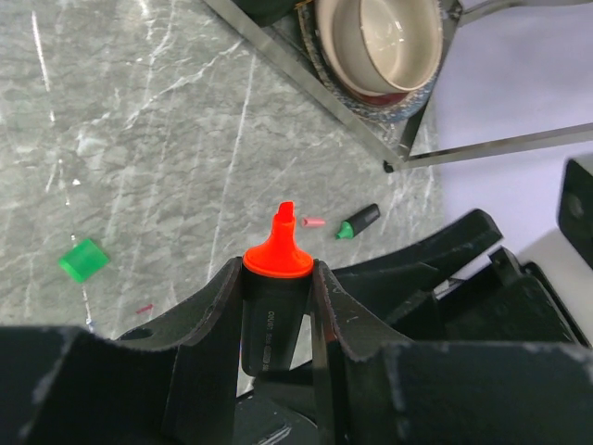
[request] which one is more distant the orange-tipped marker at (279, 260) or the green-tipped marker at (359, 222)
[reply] the green-tipped marker
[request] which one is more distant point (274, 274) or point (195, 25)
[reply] point (195, 25)
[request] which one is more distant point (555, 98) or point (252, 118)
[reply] point (555, 98)
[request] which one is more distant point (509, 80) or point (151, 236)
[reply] point (509, 80)
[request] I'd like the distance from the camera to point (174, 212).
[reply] about 36.3 centimeters
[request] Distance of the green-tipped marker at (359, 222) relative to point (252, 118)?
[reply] about 20.8 centimeters
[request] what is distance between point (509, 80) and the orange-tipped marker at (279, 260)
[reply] about 65.0 centimeters
